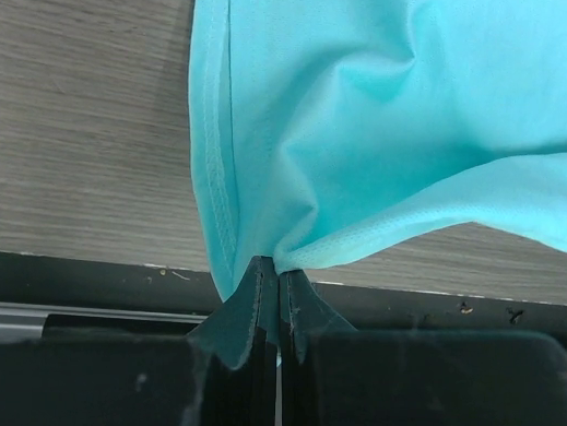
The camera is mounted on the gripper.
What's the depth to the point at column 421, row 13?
21 centimetres, roughly.
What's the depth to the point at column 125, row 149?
20 centimetres, roughly.
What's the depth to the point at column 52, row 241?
21 centimetres, roughly.
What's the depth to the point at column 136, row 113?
20 centimetres, roughly.
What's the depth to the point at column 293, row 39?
20 centimetres, roughly.
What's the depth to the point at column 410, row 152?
24 centimetres, roughly.
